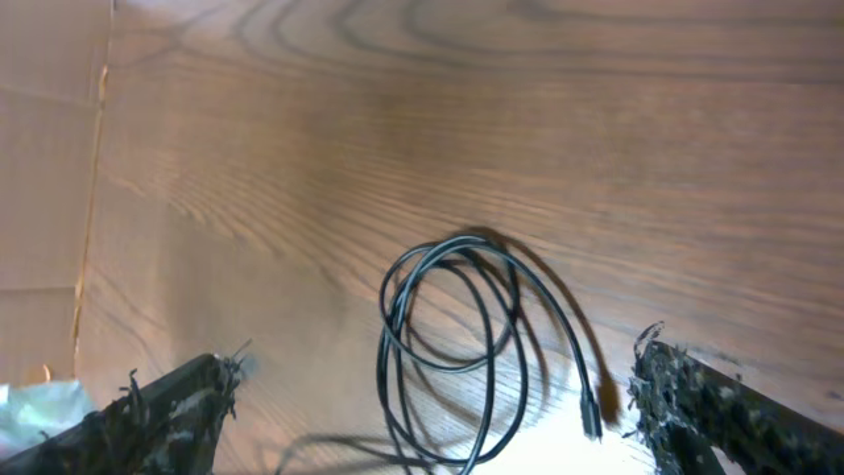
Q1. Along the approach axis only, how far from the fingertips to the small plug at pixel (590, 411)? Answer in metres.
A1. Close to 0.119 m.

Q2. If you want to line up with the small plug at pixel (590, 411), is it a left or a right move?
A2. Hmm, right.

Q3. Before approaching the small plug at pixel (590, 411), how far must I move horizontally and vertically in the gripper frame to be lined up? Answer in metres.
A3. Shift 0.103 m right and 0.131 m down.

